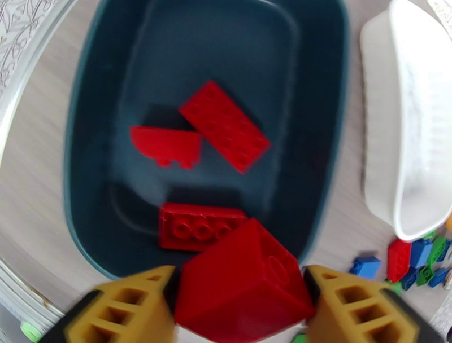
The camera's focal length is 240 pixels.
Query: Suppose two copies of the blue brick at (421, 249) slid sideways at the same speed in opposite directions. Which way, right or left, is the one that exits the photo first going?
Result: right
Query: Relative to the white tray at (405, 45), is steering to the right a move toward or away from it?
Result: toward
